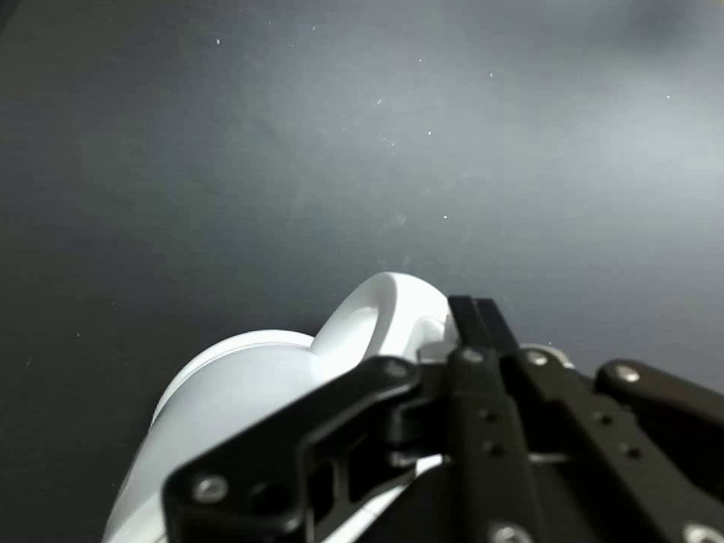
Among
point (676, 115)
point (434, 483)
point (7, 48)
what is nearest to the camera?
point (434, 483)

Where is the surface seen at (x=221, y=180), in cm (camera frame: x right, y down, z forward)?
(-8.1, -5.3, 32.3)

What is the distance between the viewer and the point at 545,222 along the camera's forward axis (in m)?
0.366

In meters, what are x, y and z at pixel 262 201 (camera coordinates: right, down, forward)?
(-0.058, -0.041, 0.328)

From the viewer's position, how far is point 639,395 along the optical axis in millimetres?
112

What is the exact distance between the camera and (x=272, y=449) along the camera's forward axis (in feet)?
0.311

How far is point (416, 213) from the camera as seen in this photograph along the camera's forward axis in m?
0.347

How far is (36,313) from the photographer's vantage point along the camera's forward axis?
30.8 cm

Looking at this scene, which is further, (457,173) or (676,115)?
(676,115)

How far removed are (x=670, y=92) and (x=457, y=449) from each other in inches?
14.98

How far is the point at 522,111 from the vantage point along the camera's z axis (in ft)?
1.171

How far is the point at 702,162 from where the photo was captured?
38.7 centimetres

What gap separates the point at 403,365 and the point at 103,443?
26.3 cm

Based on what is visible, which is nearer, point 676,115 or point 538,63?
point 538,63

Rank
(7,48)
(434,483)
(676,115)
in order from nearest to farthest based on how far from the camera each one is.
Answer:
(434,483), (7,48), (676,115)

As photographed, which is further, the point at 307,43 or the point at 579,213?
the point at 579,213

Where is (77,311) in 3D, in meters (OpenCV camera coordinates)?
(-0.158, 0.022, 0.312)

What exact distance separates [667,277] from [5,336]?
0.419 meters

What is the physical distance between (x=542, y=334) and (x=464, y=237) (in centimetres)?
8.7

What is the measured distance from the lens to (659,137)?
1.241ft

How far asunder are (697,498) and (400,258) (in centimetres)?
27.6

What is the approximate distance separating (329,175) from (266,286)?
7.7 cm

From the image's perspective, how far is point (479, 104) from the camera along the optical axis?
0.351 m
